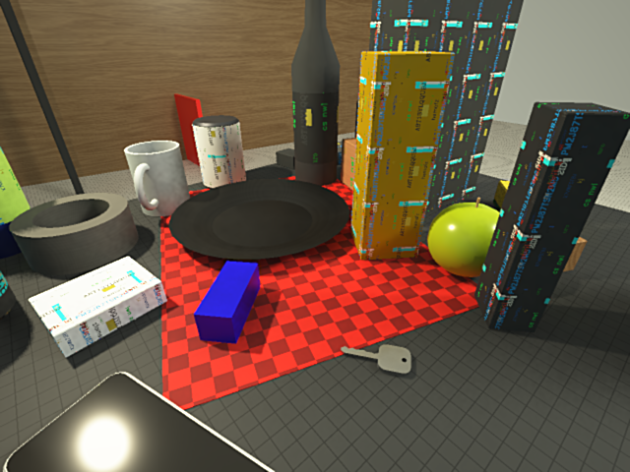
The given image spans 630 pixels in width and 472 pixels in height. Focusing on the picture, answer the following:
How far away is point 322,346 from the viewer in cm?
27.0

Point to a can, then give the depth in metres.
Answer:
(220,149), 0.523 metres

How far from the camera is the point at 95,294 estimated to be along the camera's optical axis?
290mm

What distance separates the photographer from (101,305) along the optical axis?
0.910 feet

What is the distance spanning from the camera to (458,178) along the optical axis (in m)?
0.488

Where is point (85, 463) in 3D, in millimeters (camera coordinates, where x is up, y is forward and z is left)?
(-131, 189, 132)

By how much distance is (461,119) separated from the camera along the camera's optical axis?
434 mm

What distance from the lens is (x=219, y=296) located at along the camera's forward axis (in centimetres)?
28.0

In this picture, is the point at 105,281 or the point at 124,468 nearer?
the point at 124,468

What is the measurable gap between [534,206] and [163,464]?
0.284m

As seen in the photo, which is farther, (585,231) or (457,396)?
(585,231)

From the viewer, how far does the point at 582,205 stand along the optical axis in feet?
0.725

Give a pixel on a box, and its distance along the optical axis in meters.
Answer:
(97, 304), 0.279 meters

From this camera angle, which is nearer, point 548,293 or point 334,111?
point 548,293

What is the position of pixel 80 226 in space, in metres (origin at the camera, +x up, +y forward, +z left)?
(0.010, 0.351, 0.251)

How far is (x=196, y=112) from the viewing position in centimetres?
243.2

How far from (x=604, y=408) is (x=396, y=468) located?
0.154 m

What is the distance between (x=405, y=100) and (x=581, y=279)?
0.266 metres

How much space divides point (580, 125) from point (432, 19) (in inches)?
8.58
